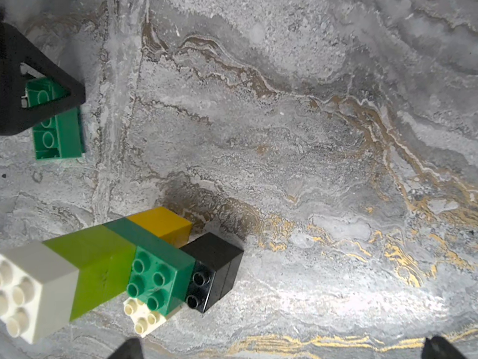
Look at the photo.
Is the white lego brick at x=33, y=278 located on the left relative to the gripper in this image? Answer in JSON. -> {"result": true}
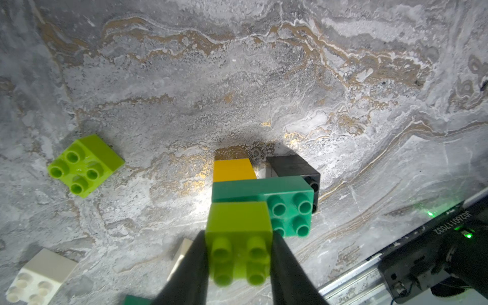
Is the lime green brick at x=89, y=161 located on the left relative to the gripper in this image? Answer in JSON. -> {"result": true}
